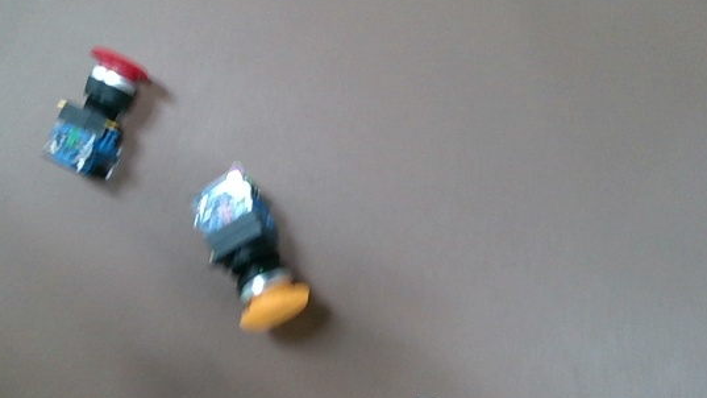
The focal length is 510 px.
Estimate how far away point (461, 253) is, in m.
0.261
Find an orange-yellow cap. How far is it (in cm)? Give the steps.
Position in the image: (285, 301)
Edges: (241, 325), (309, 286)
Span in the image = √((309 - 241)² + (325 - 286)²) = 78 px
Actual span ≈ 3.9 cm
Depth = focal length · actual span / span in the image = 510 · 3.9 / 78 = 25.5 cm
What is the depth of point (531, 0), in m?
0.275
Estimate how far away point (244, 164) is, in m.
0.307
